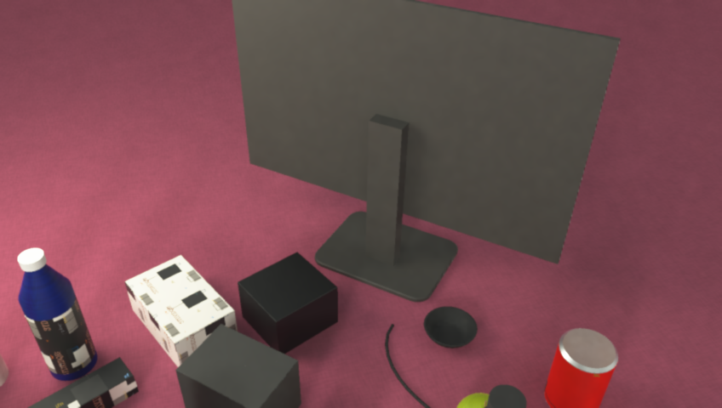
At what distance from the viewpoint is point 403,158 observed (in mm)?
948

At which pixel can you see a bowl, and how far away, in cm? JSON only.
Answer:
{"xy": [450, 326], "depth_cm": 96.5}

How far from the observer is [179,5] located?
2136 mm

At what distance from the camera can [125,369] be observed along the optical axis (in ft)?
2.795

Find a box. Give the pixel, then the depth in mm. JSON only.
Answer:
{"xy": [289, 303], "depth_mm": 901}

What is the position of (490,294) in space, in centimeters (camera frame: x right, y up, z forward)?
(21.6, -15.1, 102.9)

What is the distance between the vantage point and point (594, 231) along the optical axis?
3.830 ft

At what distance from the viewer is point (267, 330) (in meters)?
0.911

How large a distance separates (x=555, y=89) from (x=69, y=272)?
83.7 cm

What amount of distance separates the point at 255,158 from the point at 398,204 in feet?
0.982

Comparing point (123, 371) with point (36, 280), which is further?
point (123, 371)

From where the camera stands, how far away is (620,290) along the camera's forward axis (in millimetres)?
1042

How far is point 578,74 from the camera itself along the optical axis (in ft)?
2.514

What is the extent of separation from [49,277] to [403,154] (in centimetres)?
51.7

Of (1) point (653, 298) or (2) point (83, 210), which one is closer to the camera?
(1) point (653, 298)

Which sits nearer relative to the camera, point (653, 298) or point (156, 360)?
point (156, 360)

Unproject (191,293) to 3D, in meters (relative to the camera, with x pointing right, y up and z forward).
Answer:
(-0.255, -0.135, 0.932)

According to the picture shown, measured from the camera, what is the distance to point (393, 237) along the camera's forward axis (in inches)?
40.57

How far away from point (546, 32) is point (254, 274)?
0.538 meters
